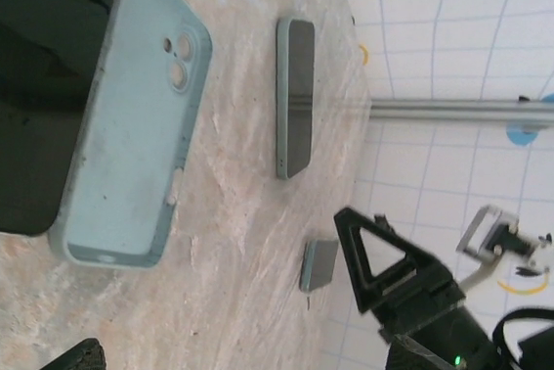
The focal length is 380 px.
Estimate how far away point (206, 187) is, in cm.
27.8
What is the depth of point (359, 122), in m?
0.680
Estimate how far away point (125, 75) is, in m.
0.195
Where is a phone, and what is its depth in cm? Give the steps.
Position in the image: (294, 32)
Opposite edges: (295, 18), (295, 174)
Apparent size = 174 − 18 = 156 px
Actual size ≈ 14.6 cm
Depth = focal length × actual size / apparent size = 380 × 14.6 / 156 = 35.6 cm
